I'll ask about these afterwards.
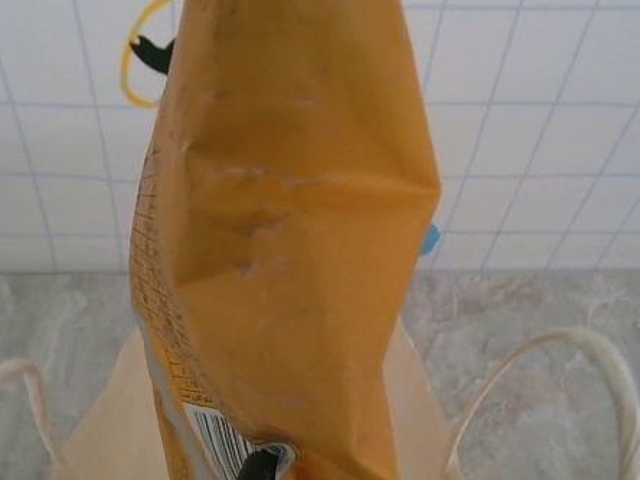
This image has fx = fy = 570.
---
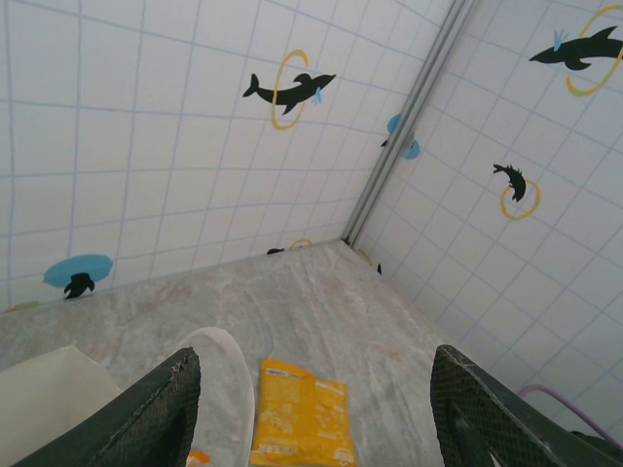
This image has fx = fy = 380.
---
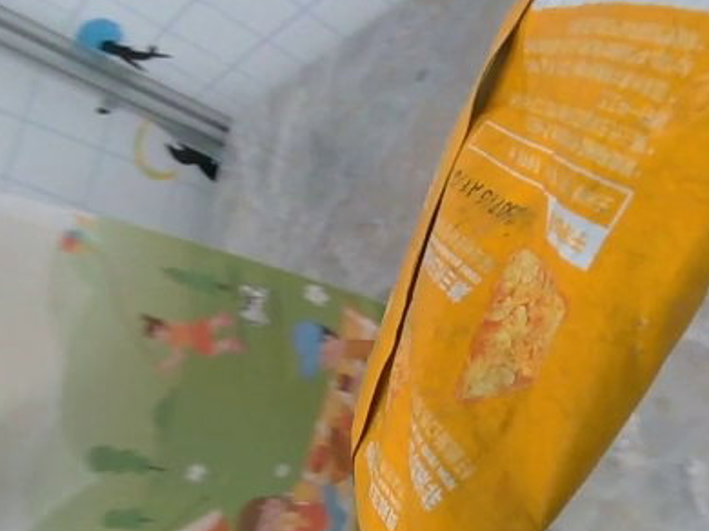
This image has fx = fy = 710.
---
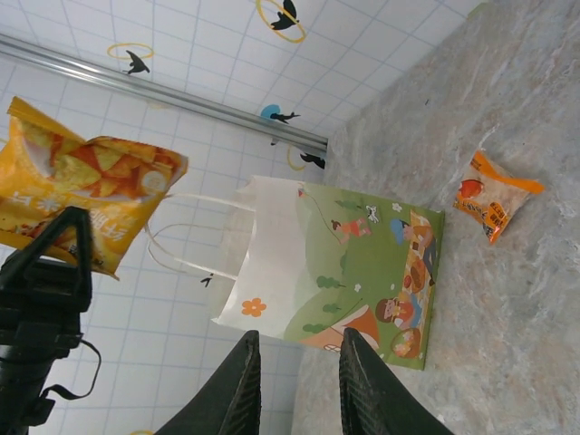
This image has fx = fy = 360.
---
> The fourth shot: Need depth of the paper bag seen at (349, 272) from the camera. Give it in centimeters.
37.7 cm
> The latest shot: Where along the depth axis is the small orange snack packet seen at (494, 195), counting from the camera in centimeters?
37.9 cm
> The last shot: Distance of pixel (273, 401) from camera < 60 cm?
nope
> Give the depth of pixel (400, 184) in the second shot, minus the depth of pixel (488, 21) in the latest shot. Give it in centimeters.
42.8 cm
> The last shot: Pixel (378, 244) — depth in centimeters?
39.7 cm
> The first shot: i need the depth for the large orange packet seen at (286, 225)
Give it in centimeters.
7.3 cm
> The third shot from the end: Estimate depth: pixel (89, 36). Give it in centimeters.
39.2 cm
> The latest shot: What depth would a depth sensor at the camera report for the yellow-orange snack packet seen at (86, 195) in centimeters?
27.7 cm
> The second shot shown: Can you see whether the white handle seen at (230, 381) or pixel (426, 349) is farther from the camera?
pixel (426, 349)
